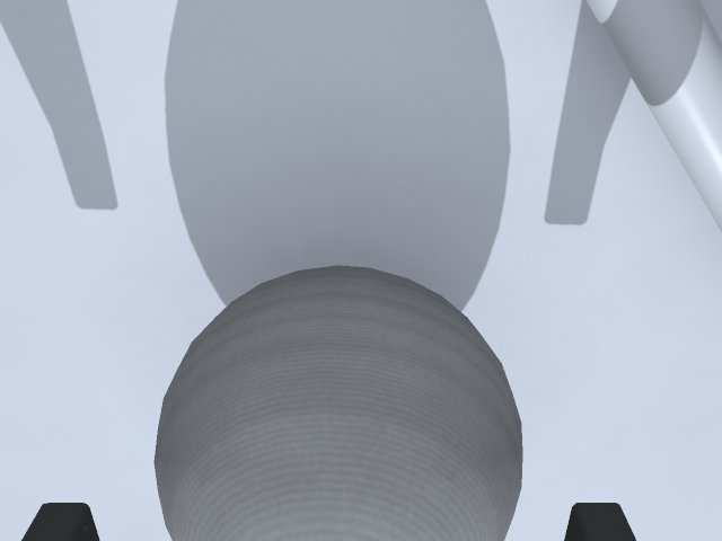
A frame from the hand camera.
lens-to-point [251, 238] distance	5.1 in
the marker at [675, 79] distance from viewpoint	3.9 in
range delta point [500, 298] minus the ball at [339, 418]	2.1 in
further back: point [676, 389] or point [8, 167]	point [676, 389]
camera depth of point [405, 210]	5.0 in
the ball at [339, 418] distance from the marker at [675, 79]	3.1 in
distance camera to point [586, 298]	5.4 in
